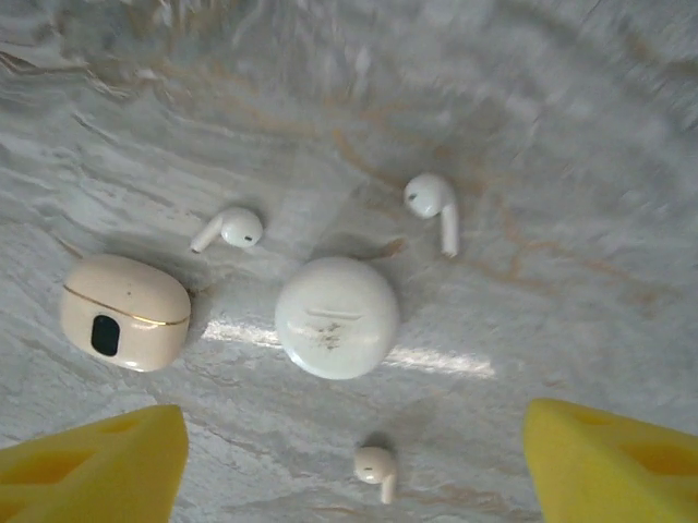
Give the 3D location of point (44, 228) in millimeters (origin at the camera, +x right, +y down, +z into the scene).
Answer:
(-139, -15, 191)

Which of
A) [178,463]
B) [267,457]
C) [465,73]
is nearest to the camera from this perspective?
[178,463]

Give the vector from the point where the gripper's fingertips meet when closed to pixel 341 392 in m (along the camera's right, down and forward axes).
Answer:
(-0.005, 0.023, 0.096)

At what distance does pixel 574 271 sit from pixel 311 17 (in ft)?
0.449

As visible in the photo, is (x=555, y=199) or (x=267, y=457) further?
(x=267, y=457)

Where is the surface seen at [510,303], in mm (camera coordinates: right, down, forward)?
(64, 17, 169)

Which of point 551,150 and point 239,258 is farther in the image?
point 239,258

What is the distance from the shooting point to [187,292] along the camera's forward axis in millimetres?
188

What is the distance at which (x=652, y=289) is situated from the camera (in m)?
0.160

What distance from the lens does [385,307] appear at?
161 mm

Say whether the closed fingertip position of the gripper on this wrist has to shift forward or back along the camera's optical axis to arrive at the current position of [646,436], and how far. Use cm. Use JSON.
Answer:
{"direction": "back", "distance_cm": 2.2}

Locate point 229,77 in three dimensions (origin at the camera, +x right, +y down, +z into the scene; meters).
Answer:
(-0.047, -0.071, 0.163)

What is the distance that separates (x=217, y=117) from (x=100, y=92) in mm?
51

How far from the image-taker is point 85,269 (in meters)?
0.173

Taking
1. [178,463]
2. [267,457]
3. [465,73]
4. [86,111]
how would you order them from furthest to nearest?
[267,457]
[86,111]
[465,73]
[178,463]

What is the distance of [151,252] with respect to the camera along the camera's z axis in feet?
0.611

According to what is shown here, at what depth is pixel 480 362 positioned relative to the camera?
6.96 inches

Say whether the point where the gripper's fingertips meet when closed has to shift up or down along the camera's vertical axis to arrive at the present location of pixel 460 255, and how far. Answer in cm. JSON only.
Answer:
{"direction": "up", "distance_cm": 3.8}

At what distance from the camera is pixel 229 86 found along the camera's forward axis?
0.539 feet

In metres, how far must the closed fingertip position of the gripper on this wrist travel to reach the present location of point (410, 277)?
0.087

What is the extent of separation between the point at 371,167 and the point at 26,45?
0.149 metres

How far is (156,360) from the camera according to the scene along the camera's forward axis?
0.176 m

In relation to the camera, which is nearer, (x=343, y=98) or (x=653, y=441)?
(x=653, y=441)

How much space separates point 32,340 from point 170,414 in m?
0.169

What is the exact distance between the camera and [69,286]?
0.567ft

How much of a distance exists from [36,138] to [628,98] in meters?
0.234

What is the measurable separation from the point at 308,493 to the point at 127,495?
15.3 cm
